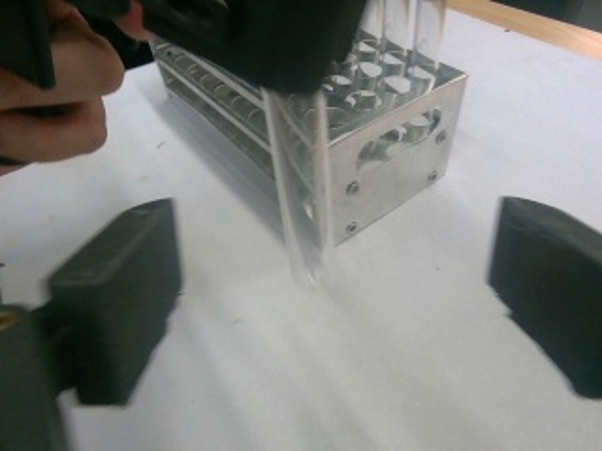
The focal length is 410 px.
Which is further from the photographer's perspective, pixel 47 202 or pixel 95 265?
pixel 47 202

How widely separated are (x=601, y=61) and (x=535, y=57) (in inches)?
2.12

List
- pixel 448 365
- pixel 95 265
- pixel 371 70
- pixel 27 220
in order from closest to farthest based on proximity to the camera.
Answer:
1. pixel 95 265
2. pixel 448 365
3. pixel 371 70
4. pixel 27 220

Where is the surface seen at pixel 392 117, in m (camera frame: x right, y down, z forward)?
(0.046, -0.055, 0.207)

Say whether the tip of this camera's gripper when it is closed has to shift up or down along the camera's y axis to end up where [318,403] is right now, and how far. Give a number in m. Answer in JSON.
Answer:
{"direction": "down", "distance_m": 0.073}

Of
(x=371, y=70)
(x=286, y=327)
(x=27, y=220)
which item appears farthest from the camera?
(x=27, y=220)

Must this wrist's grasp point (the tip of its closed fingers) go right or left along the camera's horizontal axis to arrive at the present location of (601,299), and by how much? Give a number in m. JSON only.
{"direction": "right", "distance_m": 0.038}

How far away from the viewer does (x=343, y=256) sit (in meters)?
0.237

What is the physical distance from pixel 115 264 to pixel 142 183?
0.801ft

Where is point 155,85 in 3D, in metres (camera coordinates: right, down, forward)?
(-0.141, -0.136, 0.396)

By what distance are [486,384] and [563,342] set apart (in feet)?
0.406

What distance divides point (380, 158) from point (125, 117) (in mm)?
248

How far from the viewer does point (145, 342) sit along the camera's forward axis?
81 mm

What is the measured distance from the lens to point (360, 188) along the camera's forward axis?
0.225 meters

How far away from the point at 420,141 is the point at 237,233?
4.83 inches

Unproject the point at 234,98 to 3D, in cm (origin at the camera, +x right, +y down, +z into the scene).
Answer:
(-4.4, -8.4, 27.2)

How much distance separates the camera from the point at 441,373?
0.187 metres

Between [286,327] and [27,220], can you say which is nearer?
[286,327]

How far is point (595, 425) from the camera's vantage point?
0.166 m

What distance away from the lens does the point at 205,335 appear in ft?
0.690

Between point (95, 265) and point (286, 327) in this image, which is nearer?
point (95, 265)

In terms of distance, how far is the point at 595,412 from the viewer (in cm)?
16.9

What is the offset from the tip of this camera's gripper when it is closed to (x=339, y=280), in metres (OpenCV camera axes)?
(0.011, 0.024, 0.114)

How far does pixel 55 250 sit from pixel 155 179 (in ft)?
0.265

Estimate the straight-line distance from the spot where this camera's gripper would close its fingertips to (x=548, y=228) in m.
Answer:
0.052

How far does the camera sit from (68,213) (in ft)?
0.931

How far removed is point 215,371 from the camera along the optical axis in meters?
0.197
